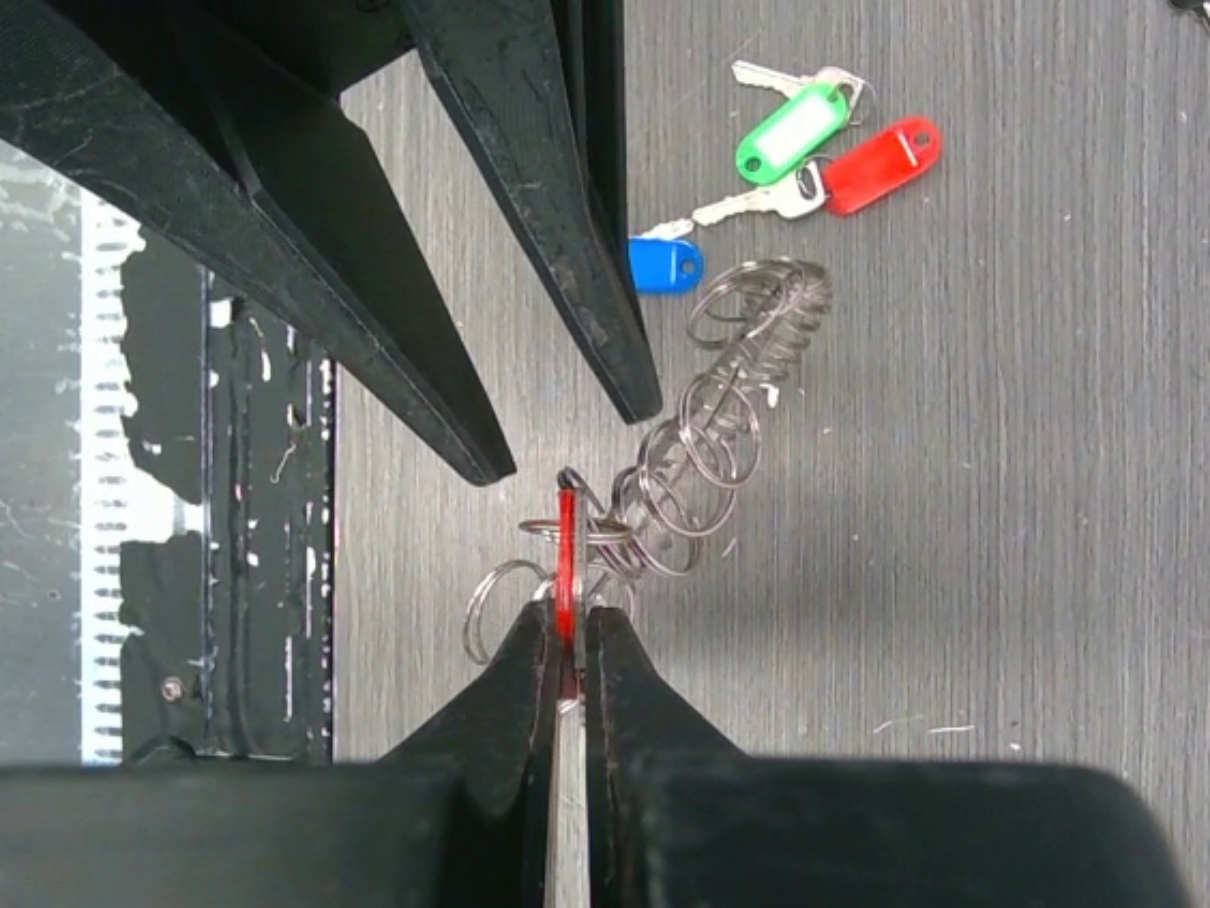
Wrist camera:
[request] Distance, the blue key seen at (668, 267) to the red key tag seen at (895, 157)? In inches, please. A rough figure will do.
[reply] 4 inches
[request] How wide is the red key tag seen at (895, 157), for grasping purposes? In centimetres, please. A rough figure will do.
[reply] 2 centimetres
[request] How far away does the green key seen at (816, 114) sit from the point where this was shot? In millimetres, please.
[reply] 333 millimetres
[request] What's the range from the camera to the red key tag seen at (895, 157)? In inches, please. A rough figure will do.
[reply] 13 inches
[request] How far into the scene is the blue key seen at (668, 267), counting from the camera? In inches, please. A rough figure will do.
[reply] 14 inches
